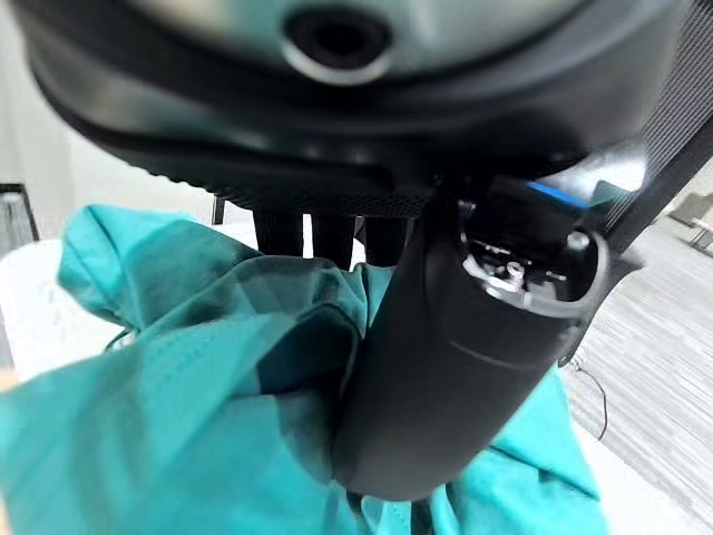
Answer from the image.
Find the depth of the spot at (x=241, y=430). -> 7.3 centimeters.
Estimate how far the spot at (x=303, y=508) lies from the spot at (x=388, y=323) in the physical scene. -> 5.0 centimeters.
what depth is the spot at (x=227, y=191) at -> 7.6 centimeters.
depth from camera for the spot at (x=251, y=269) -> 9.5 centimeters.
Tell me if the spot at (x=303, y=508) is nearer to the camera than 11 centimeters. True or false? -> True.
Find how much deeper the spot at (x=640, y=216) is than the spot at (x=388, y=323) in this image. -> 50.0 centimeters.
